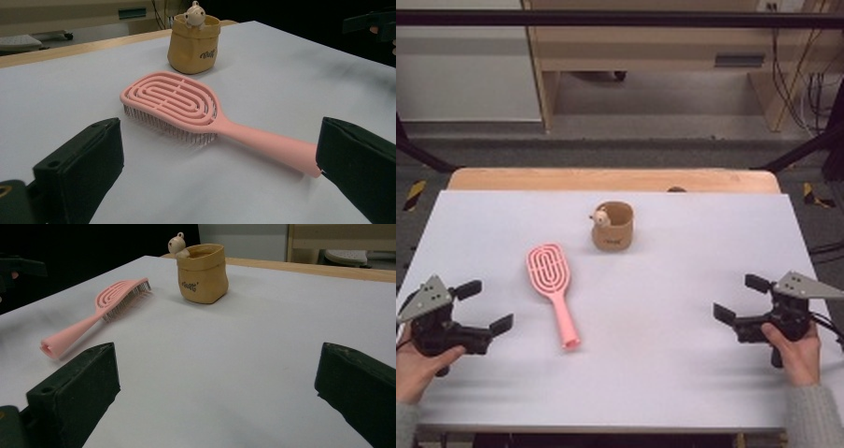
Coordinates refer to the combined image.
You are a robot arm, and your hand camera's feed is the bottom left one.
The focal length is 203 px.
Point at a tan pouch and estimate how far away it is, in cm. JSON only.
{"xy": [203, 272], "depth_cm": 29.7}
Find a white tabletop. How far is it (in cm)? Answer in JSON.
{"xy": [261, 364], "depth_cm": 20.8}
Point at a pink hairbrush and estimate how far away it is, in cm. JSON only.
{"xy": [100, 313], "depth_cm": 32.9}
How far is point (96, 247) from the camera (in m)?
1.260
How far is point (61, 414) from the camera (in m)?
0.061
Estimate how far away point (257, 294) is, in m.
0.328
